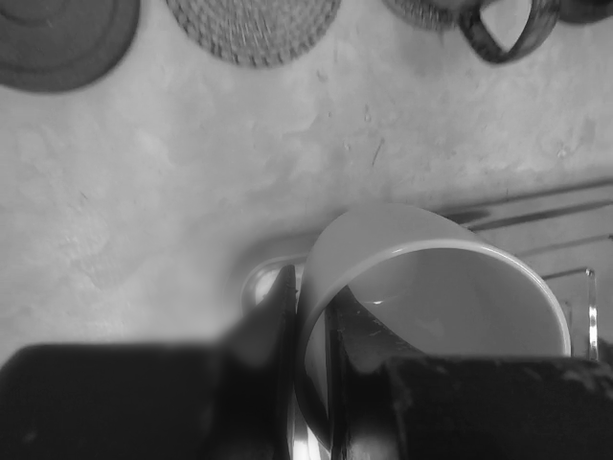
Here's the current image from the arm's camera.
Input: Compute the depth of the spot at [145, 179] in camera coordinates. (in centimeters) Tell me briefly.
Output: That's 22.3 cm.
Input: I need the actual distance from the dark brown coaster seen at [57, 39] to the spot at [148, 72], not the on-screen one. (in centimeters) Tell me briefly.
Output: Looks like 4.6 cm.
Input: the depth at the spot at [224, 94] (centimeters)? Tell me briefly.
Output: The spot at [224, 94] sits about 22.5 cm away.
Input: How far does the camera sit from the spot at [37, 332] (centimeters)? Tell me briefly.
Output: The camera is 22.3 cm from the spot at [37, 332].
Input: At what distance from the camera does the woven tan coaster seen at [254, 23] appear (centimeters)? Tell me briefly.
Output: Somewhere near 21.9 cm.
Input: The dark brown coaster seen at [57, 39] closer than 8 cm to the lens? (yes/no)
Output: no
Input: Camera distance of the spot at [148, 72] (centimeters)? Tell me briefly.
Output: It's roughly 21.6 cm from the lens.
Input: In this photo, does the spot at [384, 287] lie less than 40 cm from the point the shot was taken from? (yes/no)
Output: yes
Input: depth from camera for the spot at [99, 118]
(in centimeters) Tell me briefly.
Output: It's roughly 21.4 cm from the lens.
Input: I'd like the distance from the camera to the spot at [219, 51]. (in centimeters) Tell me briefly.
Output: About 21.8 cm from the camera.
